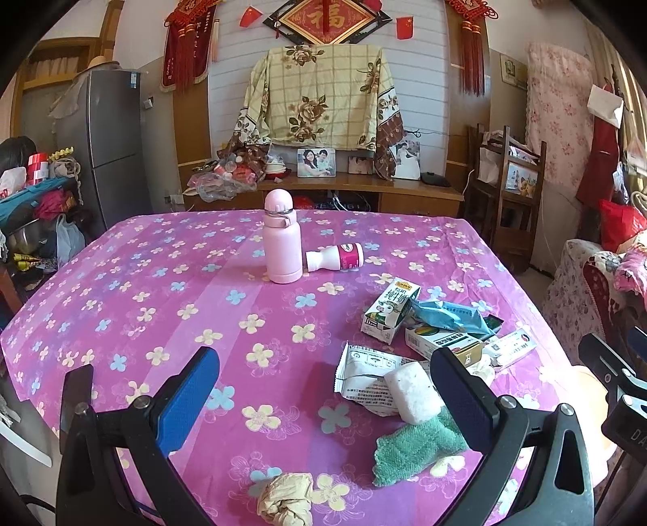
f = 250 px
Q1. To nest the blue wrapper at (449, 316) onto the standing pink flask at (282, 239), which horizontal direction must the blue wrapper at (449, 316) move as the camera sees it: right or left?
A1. left

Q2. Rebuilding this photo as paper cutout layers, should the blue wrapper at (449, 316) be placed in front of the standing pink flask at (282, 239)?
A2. yes

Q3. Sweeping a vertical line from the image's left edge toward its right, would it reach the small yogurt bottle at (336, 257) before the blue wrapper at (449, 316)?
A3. yes

